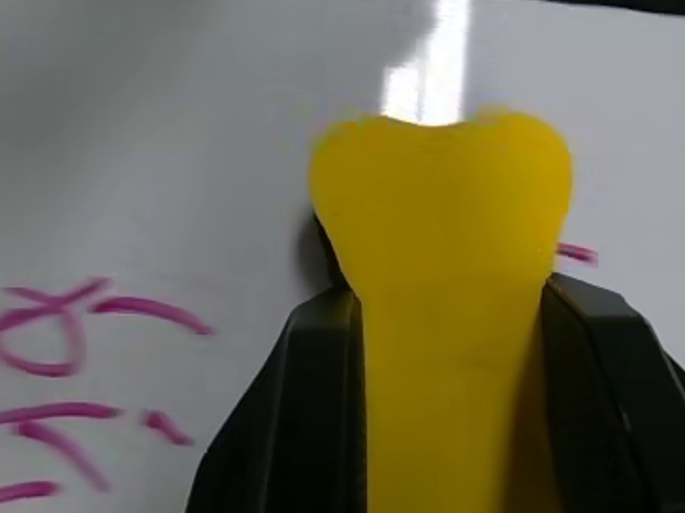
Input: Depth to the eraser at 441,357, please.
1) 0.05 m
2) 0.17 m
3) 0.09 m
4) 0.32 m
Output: 3
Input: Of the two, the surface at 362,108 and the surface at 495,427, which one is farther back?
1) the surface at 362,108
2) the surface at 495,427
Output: 1
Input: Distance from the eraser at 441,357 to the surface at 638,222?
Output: 0.05 m.
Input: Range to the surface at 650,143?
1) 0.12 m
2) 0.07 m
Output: 1
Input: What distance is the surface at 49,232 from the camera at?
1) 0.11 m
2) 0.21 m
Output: 1
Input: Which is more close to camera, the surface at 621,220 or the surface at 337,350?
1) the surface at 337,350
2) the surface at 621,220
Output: 1
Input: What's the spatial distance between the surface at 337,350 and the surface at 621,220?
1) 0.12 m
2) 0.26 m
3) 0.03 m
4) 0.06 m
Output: 4
